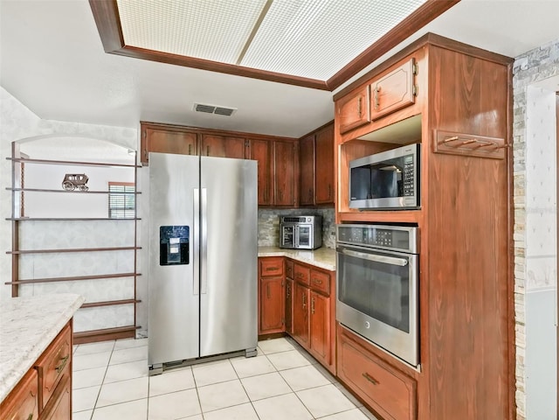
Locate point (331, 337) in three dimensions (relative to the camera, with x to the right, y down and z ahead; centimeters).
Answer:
(41, 101, 249)

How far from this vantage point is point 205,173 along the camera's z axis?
2.74m

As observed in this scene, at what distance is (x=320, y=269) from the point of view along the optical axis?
2670mm

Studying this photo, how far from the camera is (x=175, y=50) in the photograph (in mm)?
1868

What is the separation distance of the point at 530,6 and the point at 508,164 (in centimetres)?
82

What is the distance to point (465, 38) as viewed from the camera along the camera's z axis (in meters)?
1.66

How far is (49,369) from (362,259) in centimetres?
169

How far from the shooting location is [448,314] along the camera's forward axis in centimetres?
166

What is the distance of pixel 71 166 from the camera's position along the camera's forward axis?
325 centimetres

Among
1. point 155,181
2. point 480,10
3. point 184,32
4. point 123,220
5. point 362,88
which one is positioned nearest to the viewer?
point 480,10

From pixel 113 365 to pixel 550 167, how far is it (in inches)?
142

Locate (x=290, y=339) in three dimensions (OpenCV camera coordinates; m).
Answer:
(0.12, 1.37, 3.32)

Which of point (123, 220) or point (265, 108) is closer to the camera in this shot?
point (265, 108)

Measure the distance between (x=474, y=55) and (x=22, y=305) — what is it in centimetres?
257

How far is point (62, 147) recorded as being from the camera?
127 inches

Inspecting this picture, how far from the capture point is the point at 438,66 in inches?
64.5

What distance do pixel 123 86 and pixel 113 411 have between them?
229cm

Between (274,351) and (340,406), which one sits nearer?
(340,406)

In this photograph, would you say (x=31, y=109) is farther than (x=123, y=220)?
No

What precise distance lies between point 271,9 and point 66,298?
167 centimetres

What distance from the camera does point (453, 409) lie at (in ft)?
5.45

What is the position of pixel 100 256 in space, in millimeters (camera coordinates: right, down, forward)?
(-1934, 504, 3377)

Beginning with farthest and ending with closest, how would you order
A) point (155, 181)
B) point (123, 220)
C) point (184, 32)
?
point (123, 220), point (155, 181), point (184, 32)
